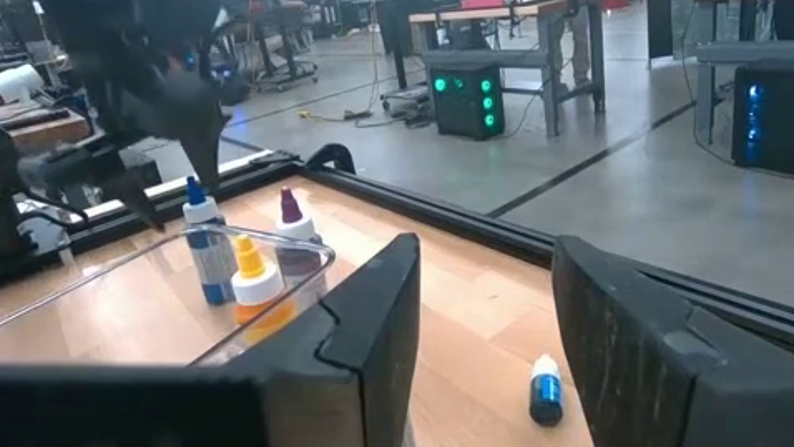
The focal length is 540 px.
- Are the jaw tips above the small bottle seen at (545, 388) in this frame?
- Yes.
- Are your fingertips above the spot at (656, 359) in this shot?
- Yes.
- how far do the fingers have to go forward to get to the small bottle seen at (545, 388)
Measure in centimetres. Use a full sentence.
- The forward distance from the fingertips along the tool axis to the small bottle seen at (545, 388) is 15.0 cm.
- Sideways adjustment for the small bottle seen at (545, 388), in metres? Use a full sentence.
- The left/right displacement of the small bottle seen at (545, 388) relative to the tool tip is 0.055 m to the right.
